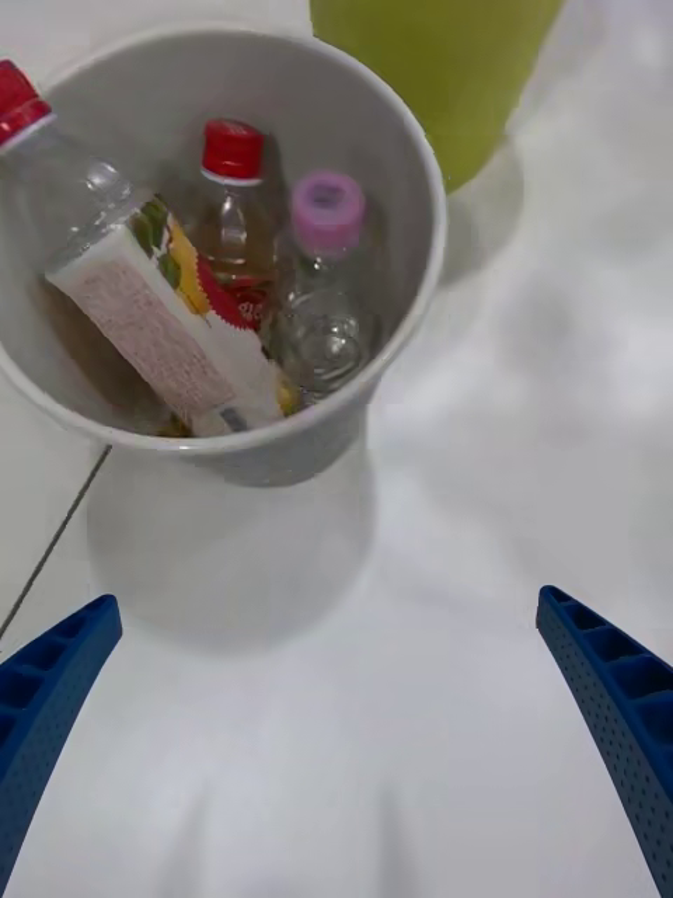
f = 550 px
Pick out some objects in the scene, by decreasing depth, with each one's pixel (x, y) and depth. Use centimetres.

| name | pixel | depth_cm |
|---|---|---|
| yellow-green container | [463, 68] | 35.4 |
| clear bottle with pink cap | [325, 329] | 30.3 |
| plastic bottle with red cap | [233, 229] | 29.9 |
| white bucket | [143, 103] | 27.5 |
| plastic bottle with red cap | [103, 239] | 23.1 |

